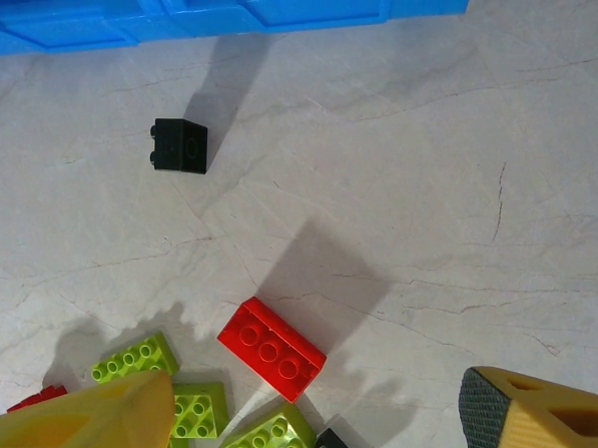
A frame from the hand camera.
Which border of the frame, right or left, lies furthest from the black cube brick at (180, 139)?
Right
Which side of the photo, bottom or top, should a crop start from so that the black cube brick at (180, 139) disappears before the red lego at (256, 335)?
Top
